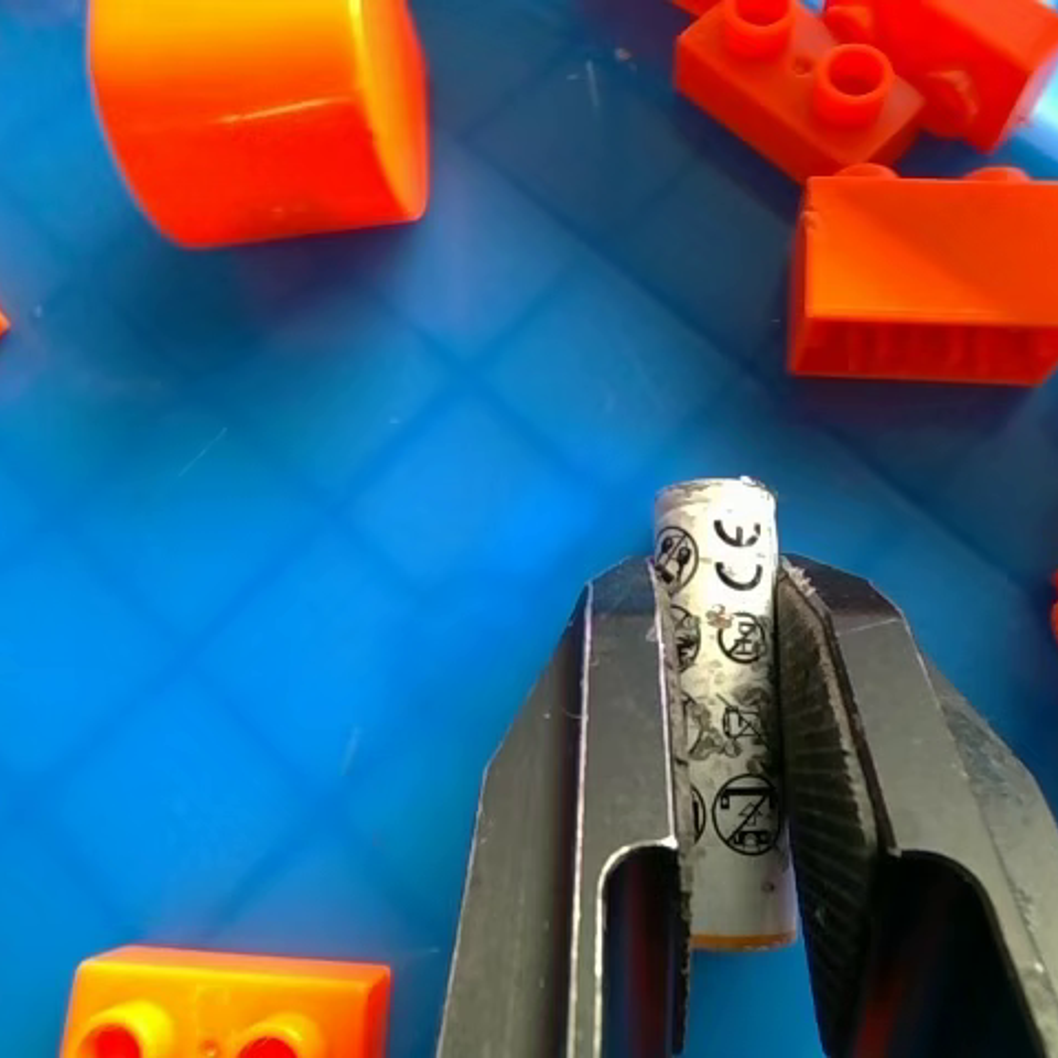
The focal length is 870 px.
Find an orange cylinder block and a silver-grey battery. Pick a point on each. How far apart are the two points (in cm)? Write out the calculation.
Orange cylinder block: pixel (258, 113), depth ~ 9.8 cm
Silver-grey battery: pixel (719, 662), depth ~ 8.9 cm
Difference across the image ~ 7.9 cm
Depth difference = 9.8 - 8.9 = 0.9 cm
Distance = sqrt(difference across the image**2 + depth difference**2) = sqrt(7.9**2 + 0.9**2) = 8.0 cm
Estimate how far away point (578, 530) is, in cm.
11.4
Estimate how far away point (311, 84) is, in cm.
9.7
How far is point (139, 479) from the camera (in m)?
0.120
